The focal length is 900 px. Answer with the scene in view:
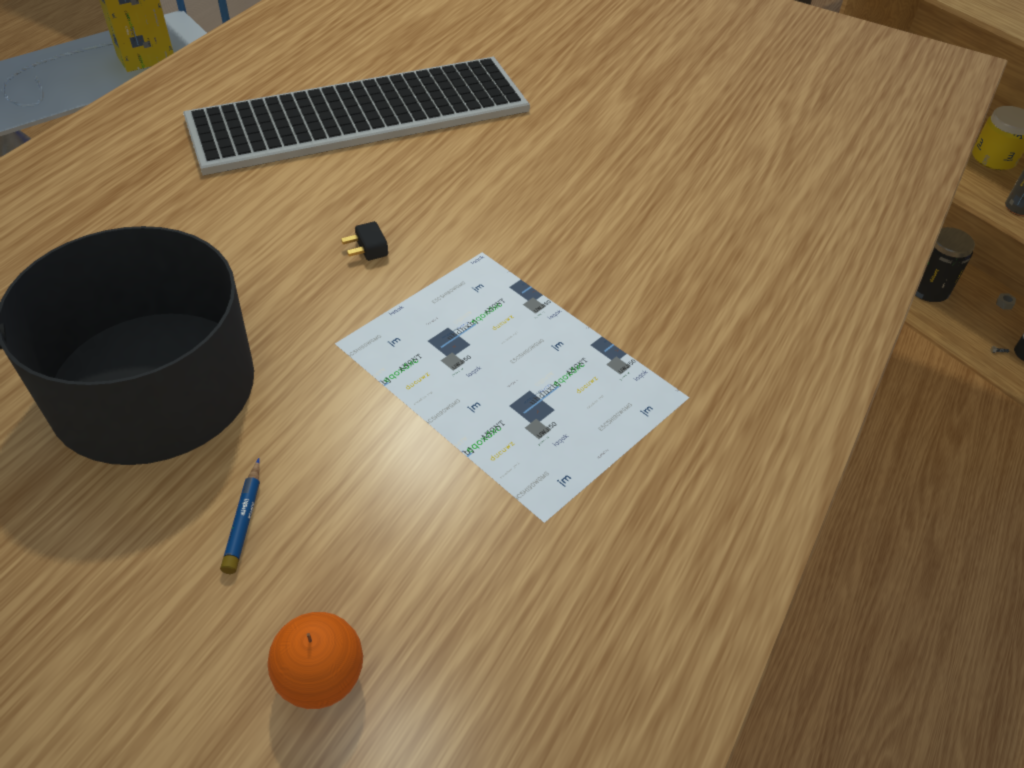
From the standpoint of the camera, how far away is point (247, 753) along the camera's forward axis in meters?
0.654

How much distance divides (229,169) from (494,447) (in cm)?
53.0

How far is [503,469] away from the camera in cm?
82.7

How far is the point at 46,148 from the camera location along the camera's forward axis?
1.121 m

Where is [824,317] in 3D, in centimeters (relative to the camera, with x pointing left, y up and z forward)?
(-34.0, 7.2, 97.6)

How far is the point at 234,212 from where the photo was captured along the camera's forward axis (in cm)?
105.4

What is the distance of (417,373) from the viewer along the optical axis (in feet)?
2.953

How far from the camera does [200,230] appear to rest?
1.030 meters

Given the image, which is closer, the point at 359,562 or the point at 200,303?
the point at 359,562

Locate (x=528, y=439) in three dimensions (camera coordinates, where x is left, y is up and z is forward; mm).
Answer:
(-16, -53, 851)

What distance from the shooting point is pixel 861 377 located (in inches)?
36.24

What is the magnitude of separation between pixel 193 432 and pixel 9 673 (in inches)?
9.38

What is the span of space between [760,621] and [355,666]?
329 mm

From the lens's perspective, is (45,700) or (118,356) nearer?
(45,700)

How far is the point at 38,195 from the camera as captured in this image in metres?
1.060

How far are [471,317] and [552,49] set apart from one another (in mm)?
574
